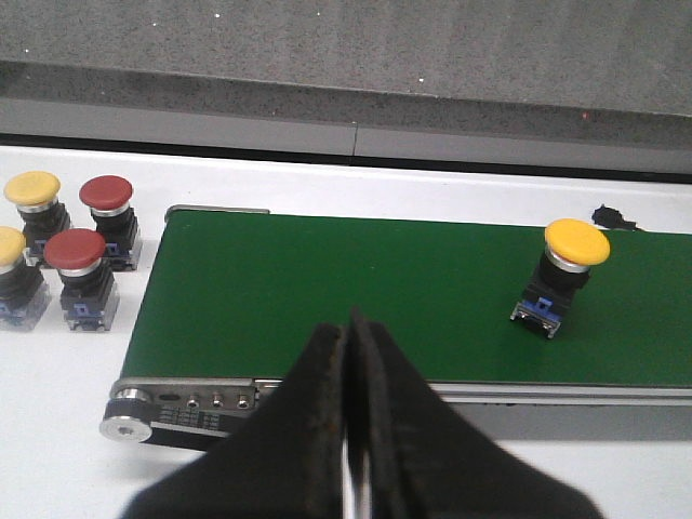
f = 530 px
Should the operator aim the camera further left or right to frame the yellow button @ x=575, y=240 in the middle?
Right
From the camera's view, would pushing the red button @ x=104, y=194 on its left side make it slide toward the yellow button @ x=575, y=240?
Yes
